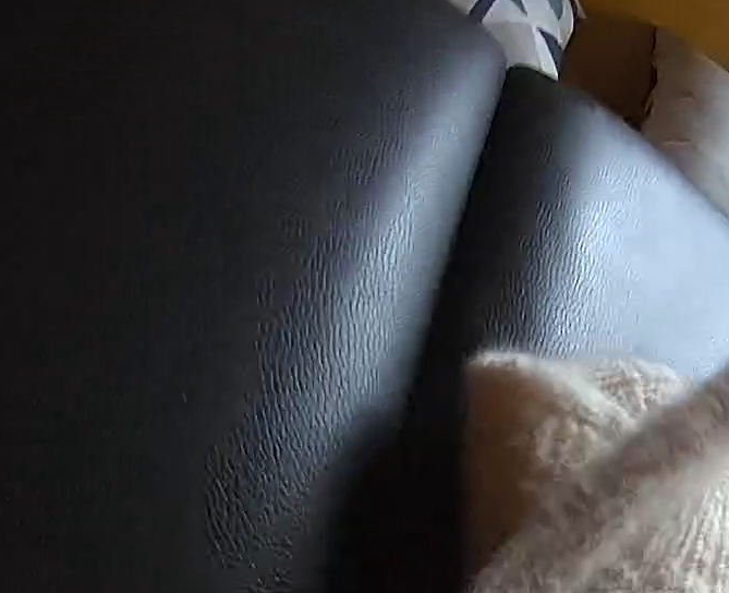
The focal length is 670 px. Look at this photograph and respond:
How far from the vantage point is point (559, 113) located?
316 millimetres

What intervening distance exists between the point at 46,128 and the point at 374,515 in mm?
154

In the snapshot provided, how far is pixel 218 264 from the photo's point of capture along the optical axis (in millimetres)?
188

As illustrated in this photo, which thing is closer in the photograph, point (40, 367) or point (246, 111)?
point (40, 367)

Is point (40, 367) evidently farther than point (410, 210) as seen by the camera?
No

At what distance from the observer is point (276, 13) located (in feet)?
0.899

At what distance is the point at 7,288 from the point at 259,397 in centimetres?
7.4

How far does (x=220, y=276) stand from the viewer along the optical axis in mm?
186

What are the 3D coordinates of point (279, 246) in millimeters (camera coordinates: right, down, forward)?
(-26, -15, 202)

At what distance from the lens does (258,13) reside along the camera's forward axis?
27.0cm

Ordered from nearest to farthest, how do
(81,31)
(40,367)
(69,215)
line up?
(40,367)
(69,215)
(81,31)

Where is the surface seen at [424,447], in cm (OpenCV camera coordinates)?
(1.6, 4.1, 18.1)

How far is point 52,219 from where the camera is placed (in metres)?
0.174

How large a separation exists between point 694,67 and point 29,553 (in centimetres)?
82.3

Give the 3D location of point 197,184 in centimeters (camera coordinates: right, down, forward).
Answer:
(-5.1, -3.6, 20.2)

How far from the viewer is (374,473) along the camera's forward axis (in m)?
0.171

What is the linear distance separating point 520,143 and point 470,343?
125mm

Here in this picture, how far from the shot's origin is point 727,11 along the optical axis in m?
0.696

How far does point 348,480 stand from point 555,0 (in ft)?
2.140

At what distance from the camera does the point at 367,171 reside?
239 millimetres

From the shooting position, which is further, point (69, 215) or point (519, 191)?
point (519, 191)

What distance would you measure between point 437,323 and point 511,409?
63 mm

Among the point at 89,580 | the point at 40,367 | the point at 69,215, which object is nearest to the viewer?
the point at 89,580
